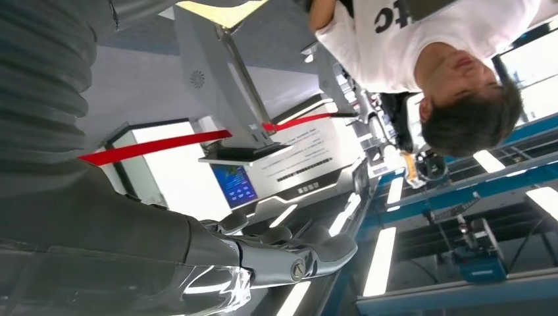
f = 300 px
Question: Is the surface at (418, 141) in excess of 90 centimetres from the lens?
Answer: Yes

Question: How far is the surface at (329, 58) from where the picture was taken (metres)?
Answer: Depth: 3.584 metres.

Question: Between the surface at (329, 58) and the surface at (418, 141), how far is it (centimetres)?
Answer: approx 192.5 centimetres

